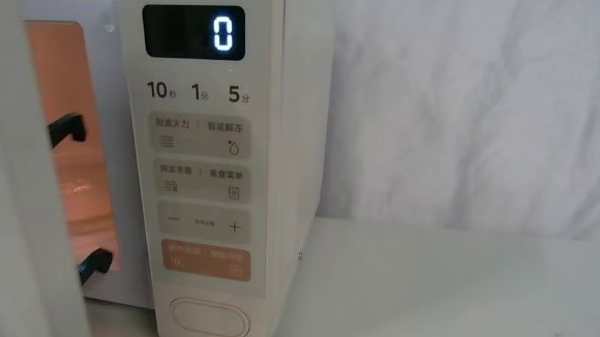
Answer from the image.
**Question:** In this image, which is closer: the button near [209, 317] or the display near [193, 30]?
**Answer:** display

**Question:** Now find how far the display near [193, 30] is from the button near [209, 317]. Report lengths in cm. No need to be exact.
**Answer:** 18

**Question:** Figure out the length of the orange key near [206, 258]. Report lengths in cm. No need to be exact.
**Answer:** 6

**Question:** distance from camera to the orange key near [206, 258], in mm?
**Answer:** 254

